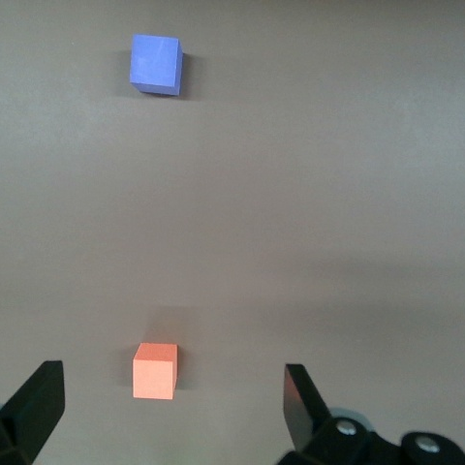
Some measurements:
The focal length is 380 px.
Question: In the approach direction, what's the distance between the fingertips and the blue block located at x=155, y=55? (in centimetres)
Answer: Roughly 34.9 centimetres ahead of the tips.

Question: Which way to the orange block located at x=155, y=362 from the tool tip, left or right?
Answer: From what I can see, left.

Question: Please report the left/right offset of the blue block located at x=155, y=55 from the gripper. (in centimetres)
Answer: Approximately 4.6 centimetres left.

Question: camera to the orange block located at x=155, y=362 distance pls
(in centimetres)
Answer: 55.9 centimetres from the camera.

